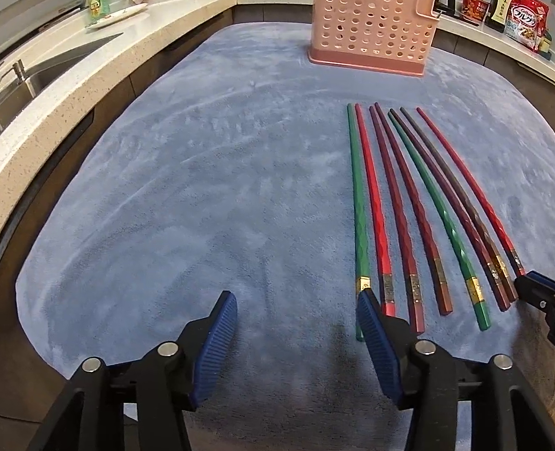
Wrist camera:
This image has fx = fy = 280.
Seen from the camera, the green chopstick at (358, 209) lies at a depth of 0.196 m.
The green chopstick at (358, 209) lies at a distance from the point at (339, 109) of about 0.138 m.
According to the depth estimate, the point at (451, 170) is 0.227 m from the camera.
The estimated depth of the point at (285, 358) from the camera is 0.142 m.
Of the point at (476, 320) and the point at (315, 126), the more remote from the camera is the point at (315, 126).
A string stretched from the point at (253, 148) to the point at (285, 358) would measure 0.172 m.
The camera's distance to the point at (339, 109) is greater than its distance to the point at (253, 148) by 0.038 m.
